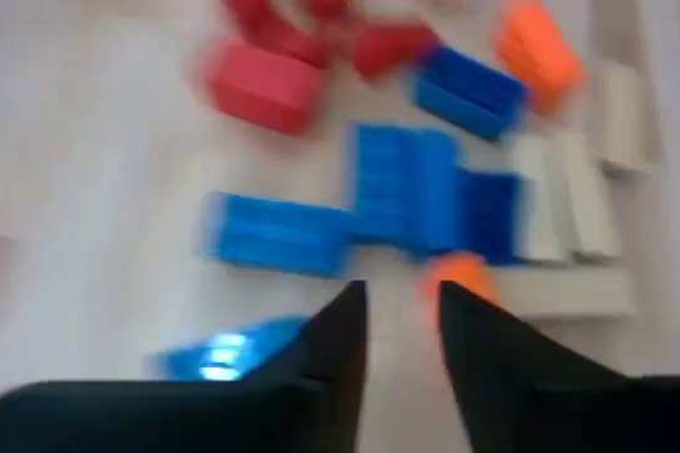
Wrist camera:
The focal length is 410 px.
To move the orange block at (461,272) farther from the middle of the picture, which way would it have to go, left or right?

right

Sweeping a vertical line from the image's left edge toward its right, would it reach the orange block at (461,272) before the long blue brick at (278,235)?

no

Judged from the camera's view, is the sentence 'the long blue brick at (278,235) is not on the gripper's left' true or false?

false

